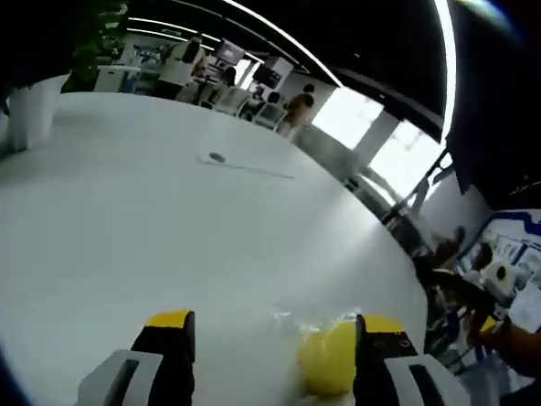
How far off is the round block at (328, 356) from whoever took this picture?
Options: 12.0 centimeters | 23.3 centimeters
12.0 centimeters
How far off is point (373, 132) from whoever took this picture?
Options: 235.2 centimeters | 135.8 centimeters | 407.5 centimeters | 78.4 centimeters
407.5 centimeters
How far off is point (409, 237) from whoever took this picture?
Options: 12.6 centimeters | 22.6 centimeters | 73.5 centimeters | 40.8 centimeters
73.5 centimeters
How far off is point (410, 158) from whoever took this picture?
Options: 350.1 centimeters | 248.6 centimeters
350.1 centimeters
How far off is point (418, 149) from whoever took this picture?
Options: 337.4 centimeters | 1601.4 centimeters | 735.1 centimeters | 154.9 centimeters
337.4 centimeters
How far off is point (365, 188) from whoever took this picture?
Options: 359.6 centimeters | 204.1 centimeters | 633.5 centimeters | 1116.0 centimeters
204.1 centimeters
